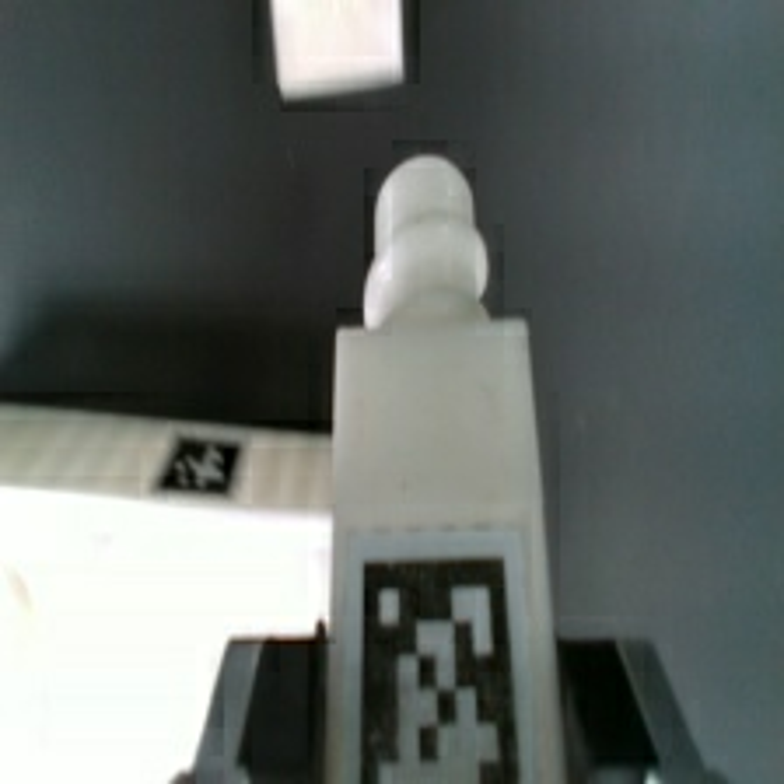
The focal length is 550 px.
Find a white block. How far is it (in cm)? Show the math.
Location: (341, 43)
Edge pixels: (273, 51), (399, 43)
Size in pixels = √((399 - 273)² + (51 - 43)²) = 126 px
Real size ≈ 2.9 cm
Depth = focal length × real size / size in pixels = 550 × 2.9 / 126 = 12.7 cm
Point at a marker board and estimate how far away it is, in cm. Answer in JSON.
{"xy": [106, 449], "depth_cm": 16.5}
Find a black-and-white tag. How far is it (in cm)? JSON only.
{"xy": [439, 673], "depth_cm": 7.2}
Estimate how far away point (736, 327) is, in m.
0.187
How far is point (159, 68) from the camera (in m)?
0.157
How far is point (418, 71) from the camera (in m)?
0.161
